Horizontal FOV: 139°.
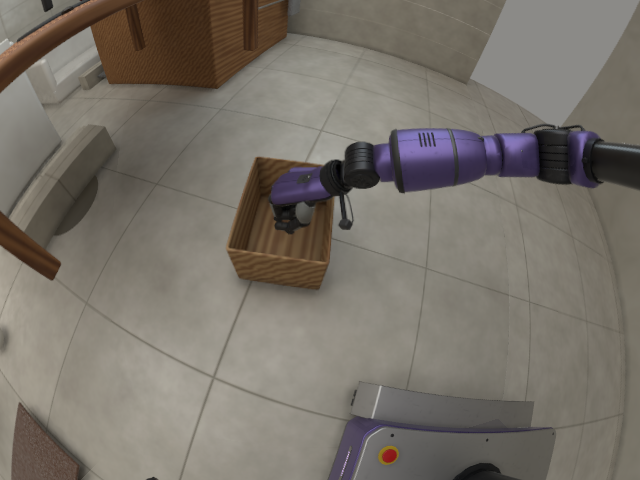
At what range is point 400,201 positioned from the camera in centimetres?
111.2

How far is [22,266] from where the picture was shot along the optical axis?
697mm

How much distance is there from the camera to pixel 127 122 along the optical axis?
1208mm

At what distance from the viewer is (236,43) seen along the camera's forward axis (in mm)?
1338

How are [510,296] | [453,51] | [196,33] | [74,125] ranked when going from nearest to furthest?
[510,296]
[196,33]
[74,125]
[453,51]

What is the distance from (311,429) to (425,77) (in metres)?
2.53

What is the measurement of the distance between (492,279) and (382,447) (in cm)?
87.2

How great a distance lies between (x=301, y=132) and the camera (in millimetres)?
1258

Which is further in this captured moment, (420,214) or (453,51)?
(453,51)

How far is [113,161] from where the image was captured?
3.448 feet

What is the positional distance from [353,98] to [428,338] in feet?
4.63

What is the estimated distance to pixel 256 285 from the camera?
33.77 inches

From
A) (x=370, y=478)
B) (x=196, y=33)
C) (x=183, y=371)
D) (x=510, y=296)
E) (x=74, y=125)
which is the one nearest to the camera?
(x=370, y=478)

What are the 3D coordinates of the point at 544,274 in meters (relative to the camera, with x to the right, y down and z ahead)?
(1.184, 0.182, 1.032)

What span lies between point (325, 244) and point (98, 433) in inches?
41.81

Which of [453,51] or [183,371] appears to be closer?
[183,371]

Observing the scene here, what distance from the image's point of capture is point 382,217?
1.06m

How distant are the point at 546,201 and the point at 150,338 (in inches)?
89.80

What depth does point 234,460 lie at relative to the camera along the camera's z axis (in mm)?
570

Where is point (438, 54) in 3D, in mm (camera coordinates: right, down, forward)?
(1104, -1728, 1863)

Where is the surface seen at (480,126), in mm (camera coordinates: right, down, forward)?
(1208, -854, 1607)

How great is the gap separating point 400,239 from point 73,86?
9.831 ft

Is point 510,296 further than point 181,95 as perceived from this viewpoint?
No
